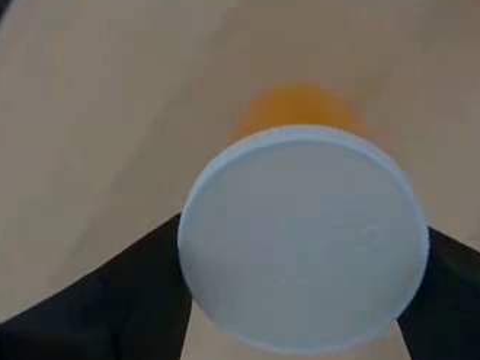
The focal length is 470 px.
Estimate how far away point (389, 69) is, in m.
0.165
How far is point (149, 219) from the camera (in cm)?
18.7
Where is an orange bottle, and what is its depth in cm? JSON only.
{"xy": [304, 241], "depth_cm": 8.2}
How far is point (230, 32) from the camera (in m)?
0.168
